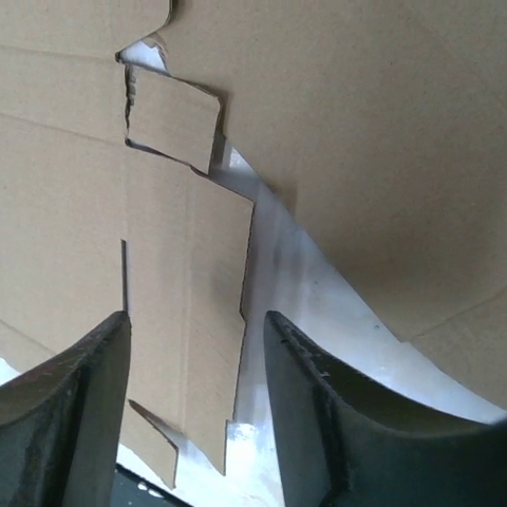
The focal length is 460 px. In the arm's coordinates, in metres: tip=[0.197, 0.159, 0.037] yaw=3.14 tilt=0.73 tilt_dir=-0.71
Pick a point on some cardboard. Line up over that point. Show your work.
Cardboard: at (440, 124)
Going straight down, the gripper lands at: (239, 287)
Offset right in the picture ≈ 0.057 m
Offset up in the picture ≈ 0.064 m
Picture right, in the arm's axes = (cos(yaw), sin(yaw)) = (cos(3.14), sin(3.14)) = (-1.000, 0.002)
Picture up, in the arm's axes = (-sin(yaw), cos(yaw)) = (-0.002, -1.000)
Move = offset right · picture right + offset up · picture up = 0.057 · (-1.000, 0.002) + 0.064 · (-0.002, -1.000) = (-0.057, -0.064) m
Target = tip + move = (0.197, 0.159) + (-0.057, -0.064) = (0.140, 0.095) m
Length of the move = √((-0.057)² + (-0.064)²) = 0.086 m
Already lined up (within 0.02 m)? 0.086 ≥ 0.02, so no
